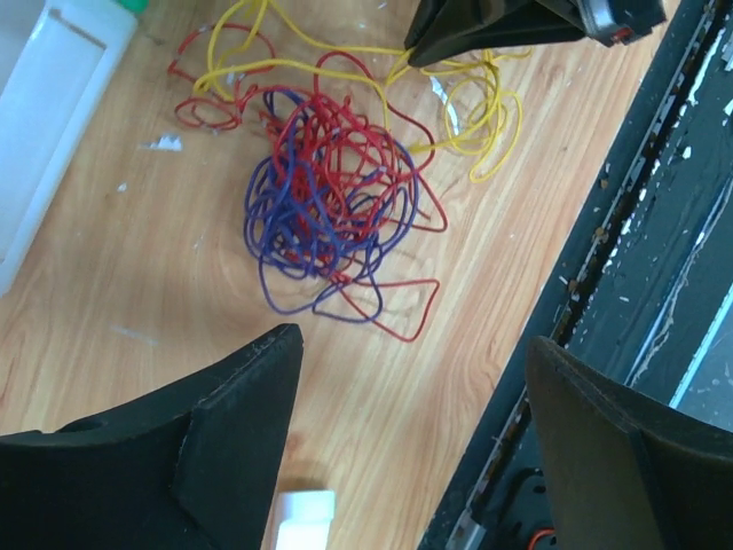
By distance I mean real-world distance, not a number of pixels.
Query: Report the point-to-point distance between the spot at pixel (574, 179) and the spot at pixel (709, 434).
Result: 24.6cm
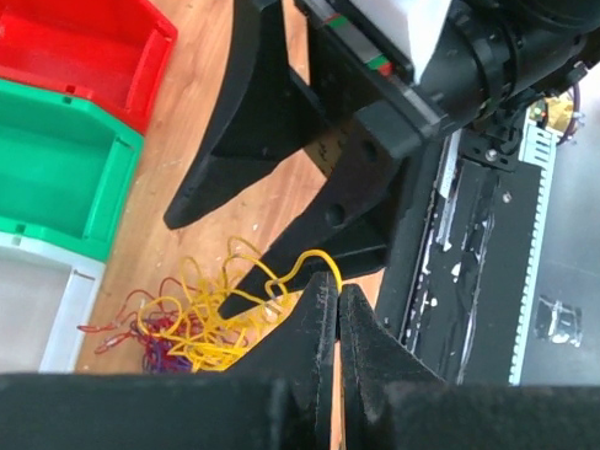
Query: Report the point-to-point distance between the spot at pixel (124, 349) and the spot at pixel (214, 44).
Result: 32.2cm
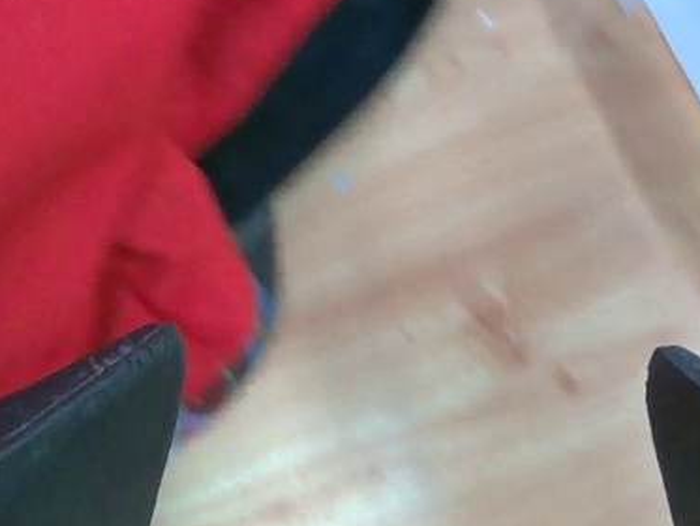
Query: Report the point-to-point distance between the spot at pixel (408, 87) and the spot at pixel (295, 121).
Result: 4.5cm
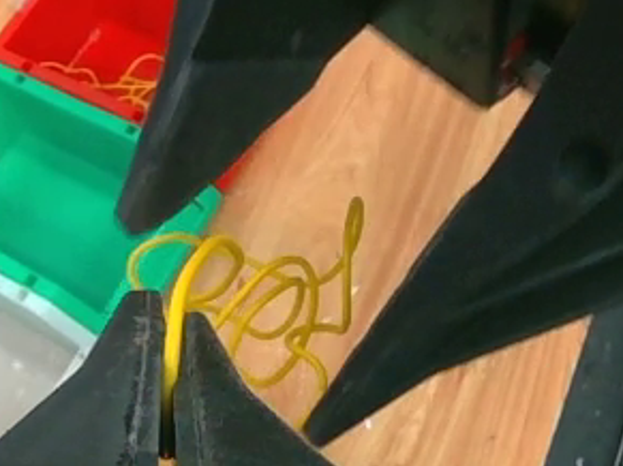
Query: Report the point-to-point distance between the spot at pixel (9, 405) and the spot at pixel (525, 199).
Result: 50.0cm
